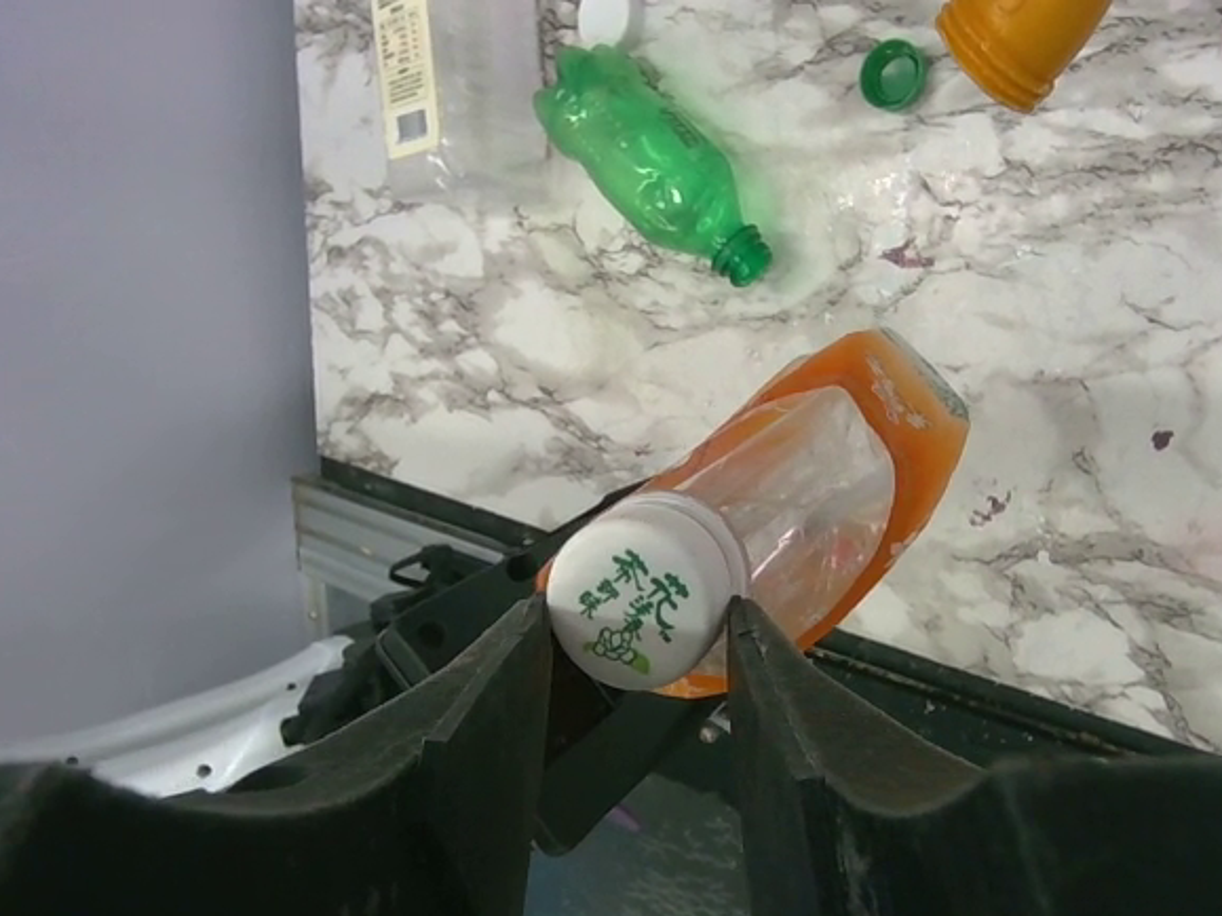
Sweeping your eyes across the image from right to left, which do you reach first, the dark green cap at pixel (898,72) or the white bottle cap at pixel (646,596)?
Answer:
The dark green cap
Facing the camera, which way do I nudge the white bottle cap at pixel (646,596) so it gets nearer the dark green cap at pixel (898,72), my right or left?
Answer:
Left
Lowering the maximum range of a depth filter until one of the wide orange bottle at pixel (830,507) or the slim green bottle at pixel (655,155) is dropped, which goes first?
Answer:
The slim green bottle
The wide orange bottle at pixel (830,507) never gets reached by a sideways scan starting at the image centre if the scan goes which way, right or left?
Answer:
Left
